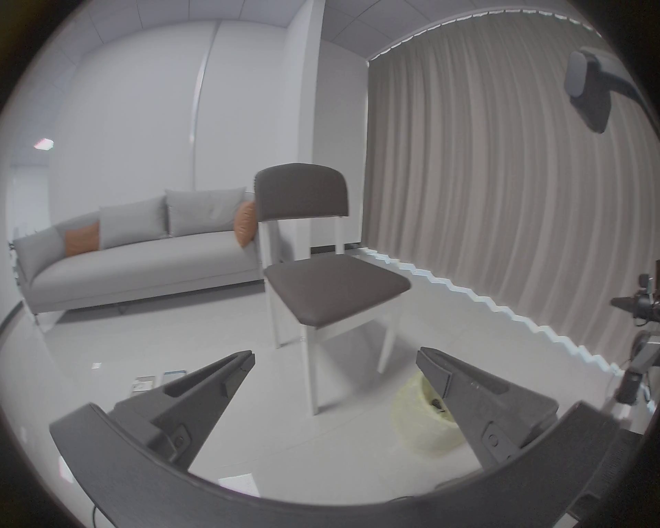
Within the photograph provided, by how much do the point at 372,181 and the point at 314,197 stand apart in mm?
1849

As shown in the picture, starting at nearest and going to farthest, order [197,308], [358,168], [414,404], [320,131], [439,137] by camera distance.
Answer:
[414,404]
[197,308]
[439,137]
[320,131]
[358,168]

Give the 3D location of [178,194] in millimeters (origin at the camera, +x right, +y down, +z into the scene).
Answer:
(-1267, -585, 1130)

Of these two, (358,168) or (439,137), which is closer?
(439,137)

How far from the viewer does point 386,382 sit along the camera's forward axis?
2.059 ft

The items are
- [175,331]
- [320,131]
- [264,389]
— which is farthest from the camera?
[320,131]

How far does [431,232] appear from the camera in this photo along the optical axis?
64.62 inches

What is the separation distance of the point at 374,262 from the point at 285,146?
1.490 m

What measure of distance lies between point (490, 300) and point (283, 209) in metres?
1.692

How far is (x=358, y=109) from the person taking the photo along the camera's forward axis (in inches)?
74.92

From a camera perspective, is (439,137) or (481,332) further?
(439,137)

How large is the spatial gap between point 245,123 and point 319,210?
5.314 ft

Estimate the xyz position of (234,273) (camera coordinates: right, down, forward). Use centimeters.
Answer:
(-64.8, 5.5, 110.2)

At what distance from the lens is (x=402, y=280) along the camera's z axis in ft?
1.733

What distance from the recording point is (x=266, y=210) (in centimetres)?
57.2

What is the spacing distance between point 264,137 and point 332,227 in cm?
131.3

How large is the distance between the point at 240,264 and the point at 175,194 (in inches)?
35.91

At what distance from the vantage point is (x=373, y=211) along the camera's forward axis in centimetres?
226.1

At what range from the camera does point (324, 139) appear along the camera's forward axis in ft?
6.071

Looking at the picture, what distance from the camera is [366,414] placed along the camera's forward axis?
50.0cm

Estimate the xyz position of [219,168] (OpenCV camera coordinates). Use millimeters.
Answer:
(-1092, -940, 1437)

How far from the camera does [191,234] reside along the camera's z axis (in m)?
1.242
